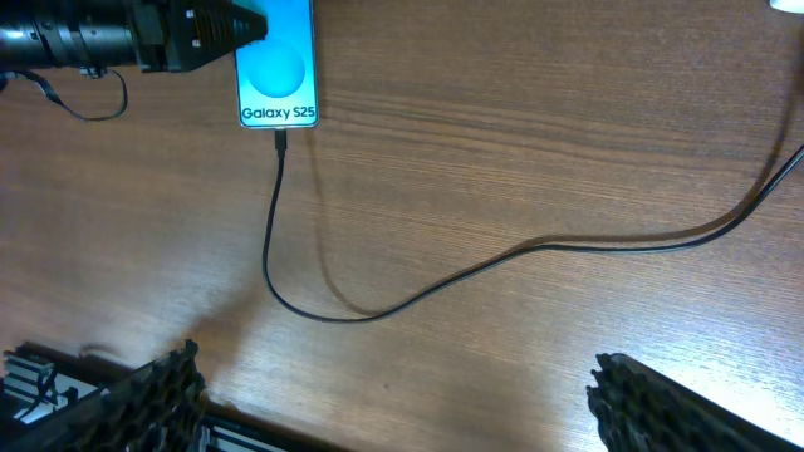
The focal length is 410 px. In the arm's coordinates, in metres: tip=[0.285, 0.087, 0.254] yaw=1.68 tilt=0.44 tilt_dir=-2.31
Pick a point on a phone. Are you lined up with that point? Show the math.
Phone: pixel (278, 89)
Where the gripper would land: (491, 236)
Error right in the image ≈ -0.193 m
Error up in the image ≈ 0.129 m
Image right, in the arm's axes = (cos(yaw), sin(yaw)) = (cos(1.68), sin(1.68)) = (-0.109, 0.994)
Image up, in the arm's axes = (-sin(yaw), cos(yaw)) = (-0.994, -0.109)
Move = error right × image right + error up × image up = -0.193 × (-0.109, 0.994) + 0.129 × (-0.994, -0.109) = (-0.107, -0.206) m
New position = tip + move = (0.285, 0.087) + (-0.107, -0.206) = (0.178, -0.119) m
Length of the move = √((-0.107)² + (-0.206)²) = 0.232 m
Lined up (within 0.02 m)? 0.232 ≥ 0.02, so no
